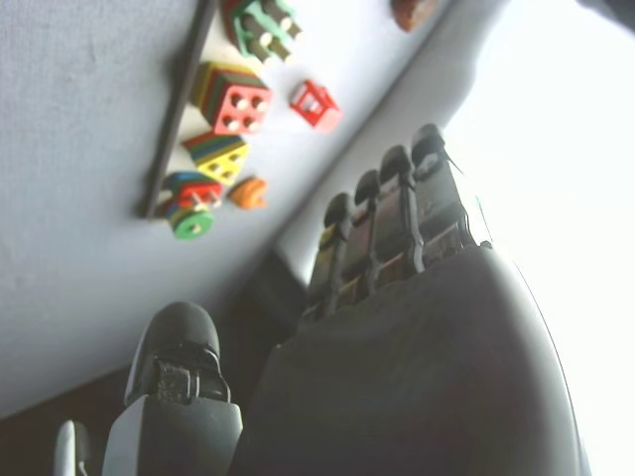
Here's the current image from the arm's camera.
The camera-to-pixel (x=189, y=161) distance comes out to 262 mm.
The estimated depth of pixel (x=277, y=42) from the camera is 195 mm.
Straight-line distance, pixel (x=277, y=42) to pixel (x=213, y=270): 393 mm.
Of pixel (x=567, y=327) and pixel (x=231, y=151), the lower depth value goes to pixel (x=231, y=151).
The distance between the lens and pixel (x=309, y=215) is 594 mm.
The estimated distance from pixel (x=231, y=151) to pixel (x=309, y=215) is 345 mm.
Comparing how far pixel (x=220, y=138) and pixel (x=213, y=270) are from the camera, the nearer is pixel (x=220, y=138).
